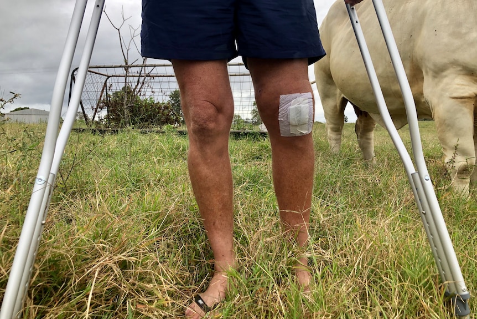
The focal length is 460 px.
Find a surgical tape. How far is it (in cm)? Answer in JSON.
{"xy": [295, 114], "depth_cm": 101.1}
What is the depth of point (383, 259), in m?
1.02
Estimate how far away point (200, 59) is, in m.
0.98
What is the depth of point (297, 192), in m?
1.06
